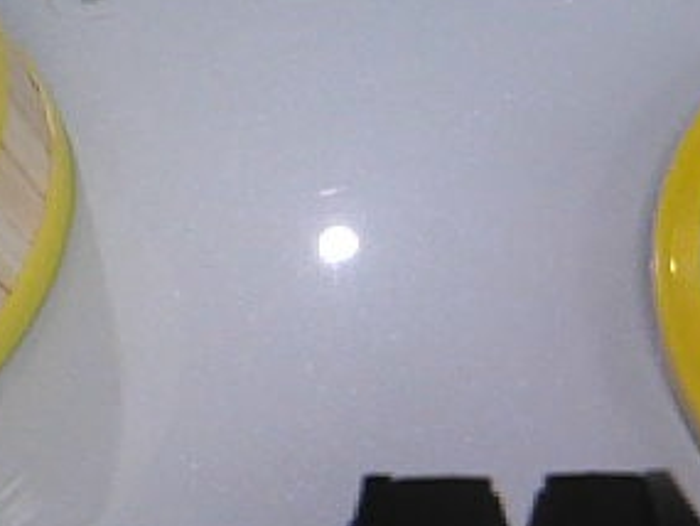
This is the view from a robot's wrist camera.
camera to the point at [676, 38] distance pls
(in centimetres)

43.2

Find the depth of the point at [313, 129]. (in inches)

17.4

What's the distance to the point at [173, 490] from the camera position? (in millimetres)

383

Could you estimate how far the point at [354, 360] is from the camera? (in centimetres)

39.3

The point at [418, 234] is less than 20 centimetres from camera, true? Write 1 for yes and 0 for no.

0

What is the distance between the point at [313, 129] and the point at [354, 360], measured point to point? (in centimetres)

9.4

